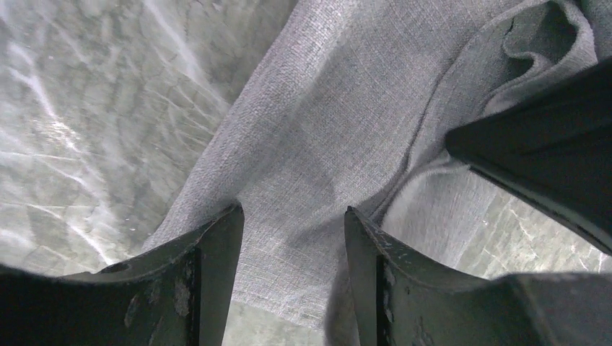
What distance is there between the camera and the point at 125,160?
135 mm

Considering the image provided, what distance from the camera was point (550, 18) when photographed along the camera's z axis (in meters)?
0.152

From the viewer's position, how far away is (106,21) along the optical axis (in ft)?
0.370

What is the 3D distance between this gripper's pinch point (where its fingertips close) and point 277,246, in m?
0.030

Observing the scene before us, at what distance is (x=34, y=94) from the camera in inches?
4.58

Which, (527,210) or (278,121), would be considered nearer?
(278,121)

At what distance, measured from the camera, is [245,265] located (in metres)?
0.170

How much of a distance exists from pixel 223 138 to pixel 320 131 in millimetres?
45

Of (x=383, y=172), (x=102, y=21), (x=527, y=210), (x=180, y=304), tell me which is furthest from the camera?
(x=527, y=210)

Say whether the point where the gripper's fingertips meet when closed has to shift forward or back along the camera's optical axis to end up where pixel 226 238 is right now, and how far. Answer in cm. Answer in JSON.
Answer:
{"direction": "back", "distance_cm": 3.1}

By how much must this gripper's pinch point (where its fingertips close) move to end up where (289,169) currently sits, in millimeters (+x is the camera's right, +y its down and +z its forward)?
(-1, -20, 1)

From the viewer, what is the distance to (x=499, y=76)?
0.524 ft

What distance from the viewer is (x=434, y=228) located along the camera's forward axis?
18.5 centimetres

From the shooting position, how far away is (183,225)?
0.137m

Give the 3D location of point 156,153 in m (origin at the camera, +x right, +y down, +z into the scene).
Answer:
(-0.065, -0.010, 0.137)

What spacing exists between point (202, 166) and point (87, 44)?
61 mm

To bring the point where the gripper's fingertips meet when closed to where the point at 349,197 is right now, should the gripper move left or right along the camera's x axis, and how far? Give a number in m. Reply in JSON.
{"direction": "right", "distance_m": 0.030}

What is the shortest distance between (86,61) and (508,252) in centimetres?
28.3

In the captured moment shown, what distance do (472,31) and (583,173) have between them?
0.260ft

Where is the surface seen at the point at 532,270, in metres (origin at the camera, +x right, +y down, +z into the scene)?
(0.187, 0.079, 0.253)

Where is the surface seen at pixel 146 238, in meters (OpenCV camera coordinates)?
(-0.077, 0.031, 0.151)

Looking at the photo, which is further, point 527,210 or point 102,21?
point 527,210

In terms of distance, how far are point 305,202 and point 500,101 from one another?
4.51 inches

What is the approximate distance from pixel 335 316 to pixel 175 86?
0.550ft

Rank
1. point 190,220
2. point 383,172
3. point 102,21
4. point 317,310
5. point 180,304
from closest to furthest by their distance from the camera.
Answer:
point 180,304, point 102,21, point 190,220, point 383,172, point 317,310

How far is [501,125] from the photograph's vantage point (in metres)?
0.143
